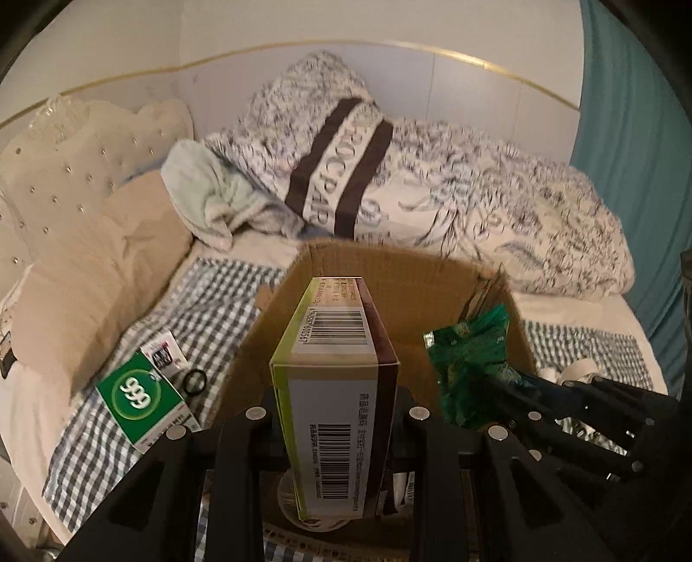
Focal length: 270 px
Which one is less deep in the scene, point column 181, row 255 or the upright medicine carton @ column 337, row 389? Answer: The upright medicine carton @ column 337, row 389, I think.
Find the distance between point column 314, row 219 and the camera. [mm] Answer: Its depth is about 457mm.
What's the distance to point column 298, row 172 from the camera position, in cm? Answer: It's roughly 42.5cm from the lens.
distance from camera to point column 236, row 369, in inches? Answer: The depth is 6.7in.
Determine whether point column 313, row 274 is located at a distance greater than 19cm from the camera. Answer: yep
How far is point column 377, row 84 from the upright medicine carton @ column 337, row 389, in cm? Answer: Looks like 122.3cm.
